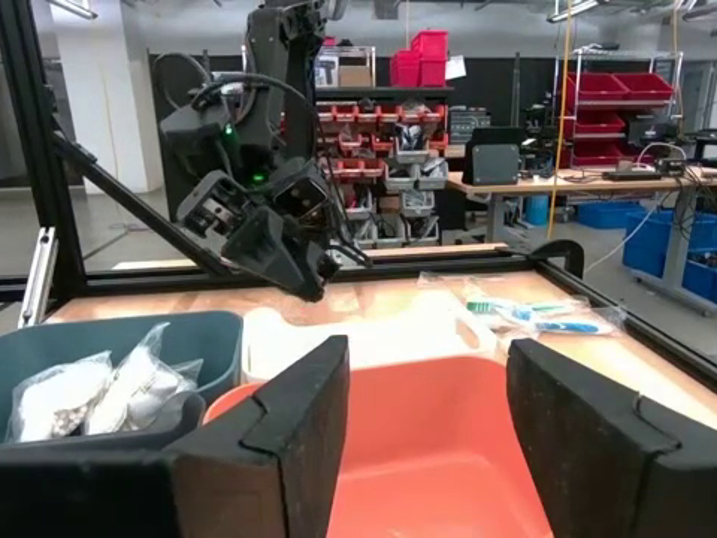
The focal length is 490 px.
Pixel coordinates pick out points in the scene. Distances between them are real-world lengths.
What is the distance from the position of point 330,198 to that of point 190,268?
44.6cm

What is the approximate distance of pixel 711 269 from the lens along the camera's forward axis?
2.62 m

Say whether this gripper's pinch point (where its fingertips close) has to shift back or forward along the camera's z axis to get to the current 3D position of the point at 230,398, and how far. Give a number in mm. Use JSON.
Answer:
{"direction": "forward", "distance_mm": 208}

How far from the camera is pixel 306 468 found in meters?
0.07

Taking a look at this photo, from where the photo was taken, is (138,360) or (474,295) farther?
(474,295)

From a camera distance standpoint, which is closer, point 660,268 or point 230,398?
point 230,398

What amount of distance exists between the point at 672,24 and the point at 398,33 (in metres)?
2.64

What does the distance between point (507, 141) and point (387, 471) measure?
6.808ft

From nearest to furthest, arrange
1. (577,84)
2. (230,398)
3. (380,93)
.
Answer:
(230,398)
(380,93)
(577,84)

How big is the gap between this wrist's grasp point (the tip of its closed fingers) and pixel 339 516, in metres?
0.27

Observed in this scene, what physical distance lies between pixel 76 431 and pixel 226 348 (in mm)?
129

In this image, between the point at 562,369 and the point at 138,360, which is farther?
the point at 138,360

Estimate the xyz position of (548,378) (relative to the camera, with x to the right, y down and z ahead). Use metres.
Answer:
(0.033, 0.019, 0.082)

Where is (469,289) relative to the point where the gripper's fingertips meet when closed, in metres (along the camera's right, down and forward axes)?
(0.156, 0.012, 0.627)

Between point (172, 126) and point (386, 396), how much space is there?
0.32 meters

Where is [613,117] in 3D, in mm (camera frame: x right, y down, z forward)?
(1967, -1170, 3634)

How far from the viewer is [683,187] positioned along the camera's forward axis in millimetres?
2392

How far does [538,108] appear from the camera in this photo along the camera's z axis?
148.05 inches

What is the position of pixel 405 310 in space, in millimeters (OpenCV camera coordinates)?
(67, 58, 681)

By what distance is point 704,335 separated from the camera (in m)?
2.31

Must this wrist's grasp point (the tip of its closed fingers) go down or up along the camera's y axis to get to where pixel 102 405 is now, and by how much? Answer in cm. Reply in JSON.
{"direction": "down", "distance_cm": 7.7}

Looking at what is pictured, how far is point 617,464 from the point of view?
63mm

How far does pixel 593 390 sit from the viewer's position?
0.246 feet

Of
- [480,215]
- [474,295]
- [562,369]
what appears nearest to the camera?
[562,369]

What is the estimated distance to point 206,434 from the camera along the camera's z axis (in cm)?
6.3

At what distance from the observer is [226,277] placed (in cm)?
81.2

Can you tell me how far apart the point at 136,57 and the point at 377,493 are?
16.509 ft
